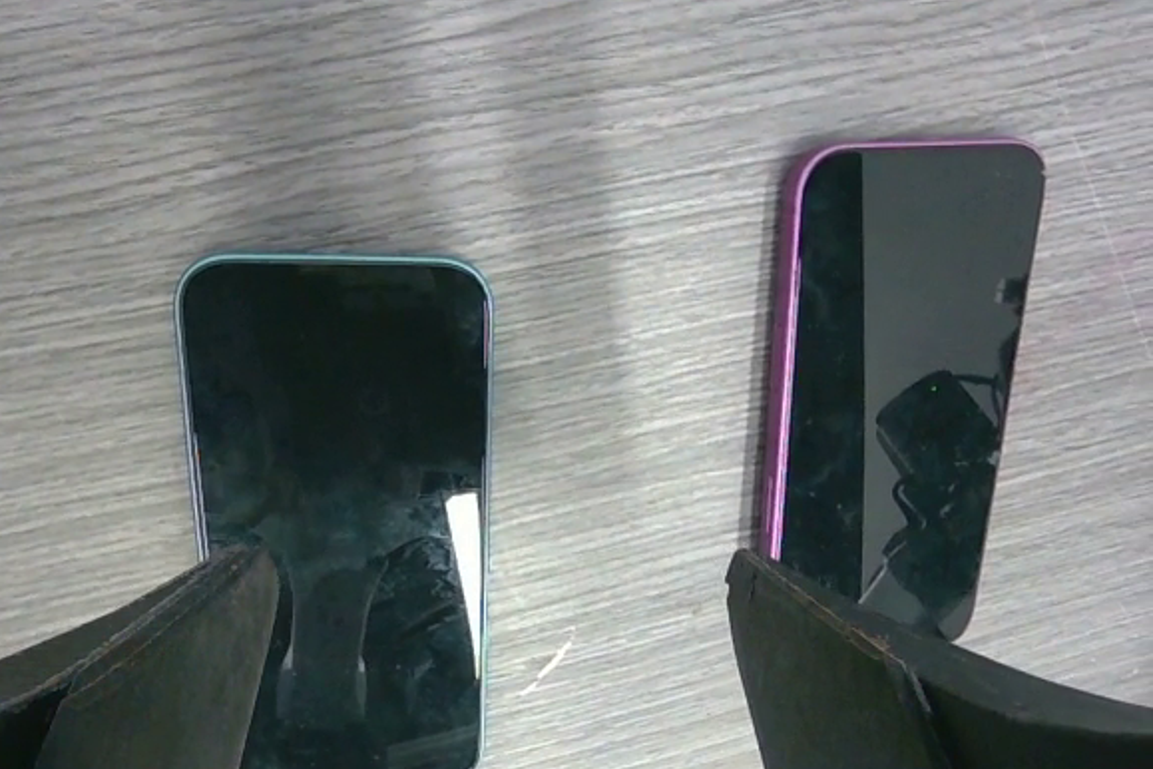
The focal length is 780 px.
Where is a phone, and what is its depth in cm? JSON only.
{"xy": [337, 369], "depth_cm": 18.4}
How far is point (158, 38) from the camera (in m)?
0.159
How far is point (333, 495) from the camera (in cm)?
19.3
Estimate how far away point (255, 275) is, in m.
0.173
